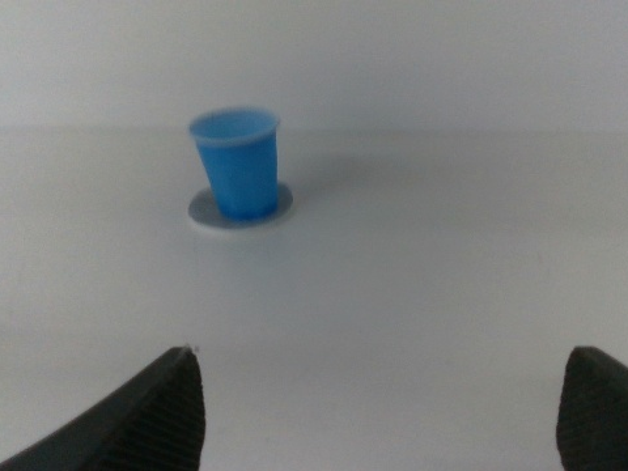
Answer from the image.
Along the camera's viewing axis, point <51, 351> is 37 centimetres out.
Of the cup mat @ <200, 213> and point <45, 338>, nearest the camera position is point <45, 338>.
The depth of point <262, 190> is 47 centimetres.
From the look of it, point <280, 21> is 59 centimetres from the camera.
